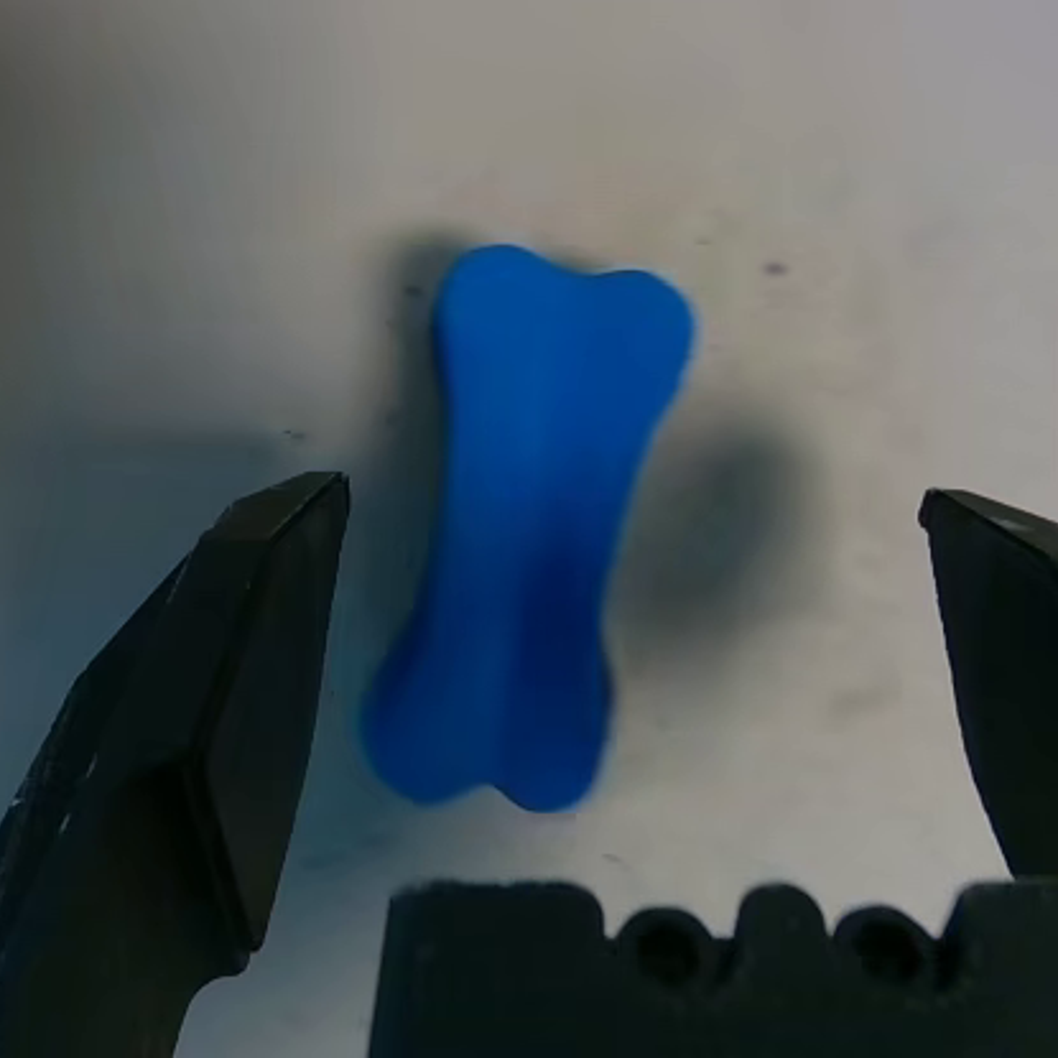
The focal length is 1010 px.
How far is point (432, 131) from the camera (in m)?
0.144
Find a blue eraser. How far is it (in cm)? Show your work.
Location: (526, 521)
Endpoints: (470, 788), (574, 268)
Apparent size = sqrt((574 - 470)^2 + (788 - 268)^2) = 530 px
Real size ≈ 7.1 cm
Depth = focal length * real size / apparent size = 1010 * 7.1 / 530 = 13.5 cm
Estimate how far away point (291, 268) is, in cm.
14.0
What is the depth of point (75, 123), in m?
0.141
